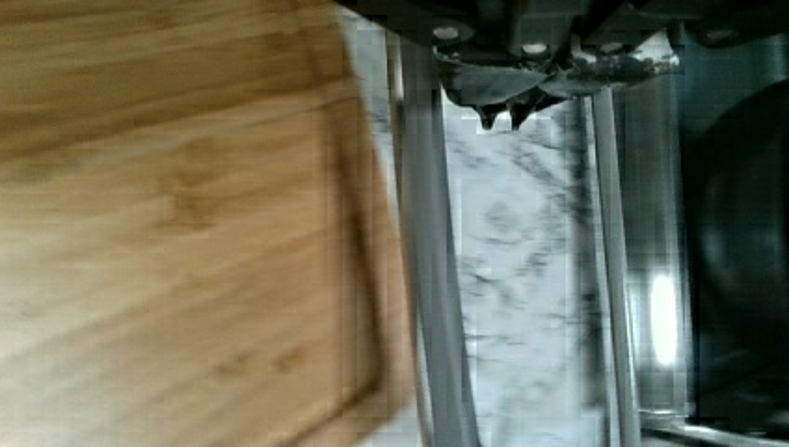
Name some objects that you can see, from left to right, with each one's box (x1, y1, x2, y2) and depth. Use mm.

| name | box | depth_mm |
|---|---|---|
| wooden cutting board | [0, 0, 413, 447] | 187 |
| gray metal strip | [590, 88, 640, 447] | 325 |
| gray metal strip | [614, 76, 692, 428] | 310 |
| black stove | [679, 37, 789, 440] | 315 |

